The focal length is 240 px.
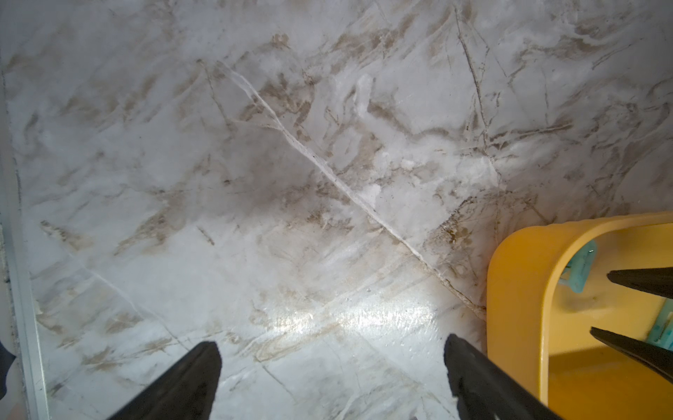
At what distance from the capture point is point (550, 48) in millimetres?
195

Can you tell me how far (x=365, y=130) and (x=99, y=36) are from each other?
0.630 feet

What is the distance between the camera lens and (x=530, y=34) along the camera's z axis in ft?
0.630

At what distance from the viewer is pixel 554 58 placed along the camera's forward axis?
19.6 centimetres

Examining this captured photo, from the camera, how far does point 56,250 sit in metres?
0.169

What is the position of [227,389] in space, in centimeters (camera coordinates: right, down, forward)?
(-8.5, 13.0, 19.2)

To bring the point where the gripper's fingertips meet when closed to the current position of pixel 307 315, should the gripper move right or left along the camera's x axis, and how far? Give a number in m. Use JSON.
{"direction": "left", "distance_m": 0.021}

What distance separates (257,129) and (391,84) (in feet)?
0.356

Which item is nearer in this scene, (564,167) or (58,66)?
(58,66)

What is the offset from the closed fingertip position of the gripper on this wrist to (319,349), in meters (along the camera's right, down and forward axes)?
(-0.011, 0.052, 0.102)

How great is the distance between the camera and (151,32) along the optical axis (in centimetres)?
16.3

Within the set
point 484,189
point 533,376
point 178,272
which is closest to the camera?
point 533,376

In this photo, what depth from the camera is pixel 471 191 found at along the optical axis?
19.9cm

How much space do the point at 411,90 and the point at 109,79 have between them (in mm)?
218

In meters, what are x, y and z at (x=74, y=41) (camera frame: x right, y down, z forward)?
(-0.173, -0.112, 0.159)

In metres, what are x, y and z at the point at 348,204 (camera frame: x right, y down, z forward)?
(0.012, -0.010, 0.189)

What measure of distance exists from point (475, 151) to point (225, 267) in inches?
8.67

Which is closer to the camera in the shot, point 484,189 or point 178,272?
point 178,272

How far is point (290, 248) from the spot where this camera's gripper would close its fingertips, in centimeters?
10.2

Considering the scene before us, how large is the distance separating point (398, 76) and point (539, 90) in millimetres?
122

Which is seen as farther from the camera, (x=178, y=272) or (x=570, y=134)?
(x=570, y=134)

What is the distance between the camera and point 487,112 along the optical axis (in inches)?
7.64

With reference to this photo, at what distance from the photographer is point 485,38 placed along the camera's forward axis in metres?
0.188

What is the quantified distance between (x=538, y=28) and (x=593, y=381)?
305 millimetres

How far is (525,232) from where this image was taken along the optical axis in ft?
0.596

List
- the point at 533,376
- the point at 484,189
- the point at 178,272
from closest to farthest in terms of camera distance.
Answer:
1. the point at 533,376
2. the point at 178,272
3. the point at 484,189

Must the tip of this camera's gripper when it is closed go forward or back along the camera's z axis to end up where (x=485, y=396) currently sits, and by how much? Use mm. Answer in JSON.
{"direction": "back", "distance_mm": 26}
